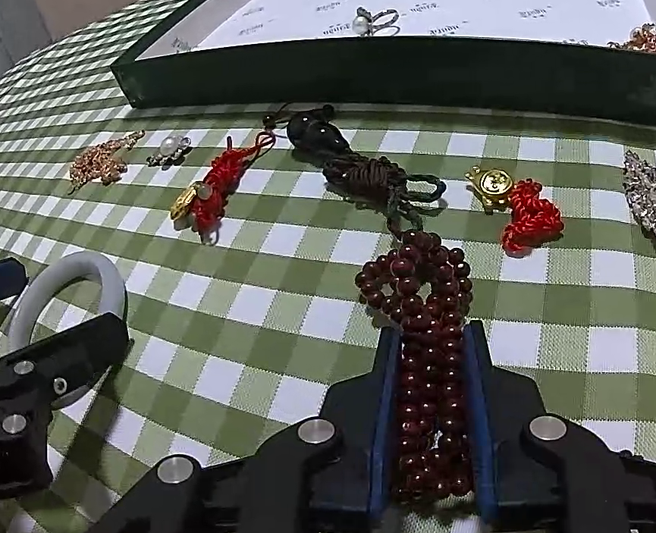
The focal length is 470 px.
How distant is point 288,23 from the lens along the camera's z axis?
301 mm

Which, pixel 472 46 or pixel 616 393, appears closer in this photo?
pixel 616 393

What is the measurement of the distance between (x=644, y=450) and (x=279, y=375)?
0.348 feet

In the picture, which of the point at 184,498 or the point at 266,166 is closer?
the point at 184,498

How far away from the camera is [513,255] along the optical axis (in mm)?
141

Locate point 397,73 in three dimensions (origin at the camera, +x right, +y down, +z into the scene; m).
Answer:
(0.028, -0.085, 0.191)

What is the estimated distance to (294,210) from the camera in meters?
0.182

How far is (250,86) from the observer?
0.231 metres

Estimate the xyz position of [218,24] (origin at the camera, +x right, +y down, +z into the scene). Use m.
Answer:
(-0.099, -0.192, 0.338)

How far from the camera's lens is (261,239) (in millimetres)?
177

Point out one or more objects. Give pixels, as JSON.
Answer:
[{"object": "pearl ring", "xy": [378, 20]}, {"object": "dark red bead string", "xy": [427, 325]}]

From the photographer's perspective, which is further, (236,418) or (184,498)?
(236,418)

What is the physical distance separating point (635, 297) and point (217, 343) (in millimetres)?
135

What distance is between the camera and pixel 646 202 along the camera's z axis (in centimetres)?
13.1

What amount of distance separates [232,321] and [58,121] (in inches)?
11.39

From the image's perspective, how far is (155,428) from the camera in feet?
0.461

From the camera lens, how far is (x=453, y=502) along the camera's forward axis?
103 millimetres

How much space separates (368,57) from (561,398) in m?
0.157
